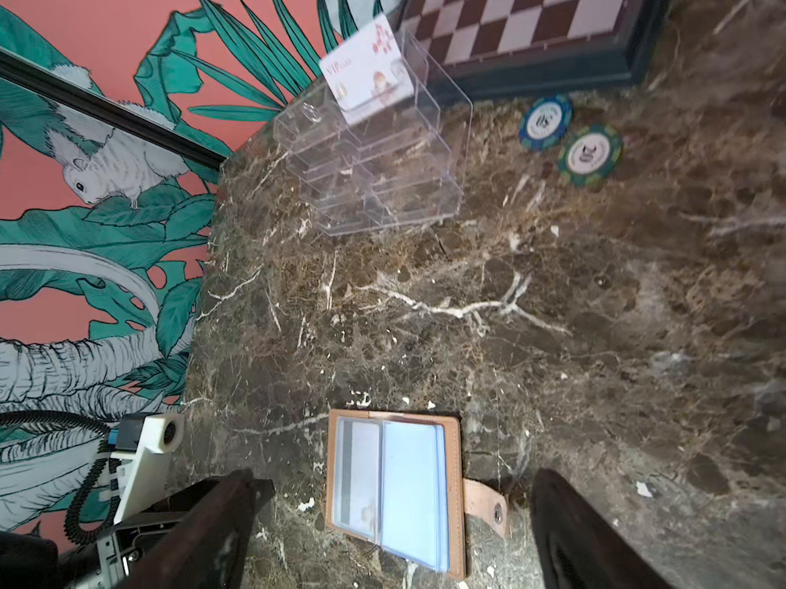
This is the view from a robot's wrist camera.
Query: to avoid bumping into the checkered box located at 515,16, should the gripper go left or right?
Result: left
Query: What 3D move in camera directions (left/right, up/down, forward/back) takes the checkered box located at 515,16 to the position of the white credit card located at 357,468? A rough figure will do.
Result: left 13 cm, down 35 cm, forward 6 cm
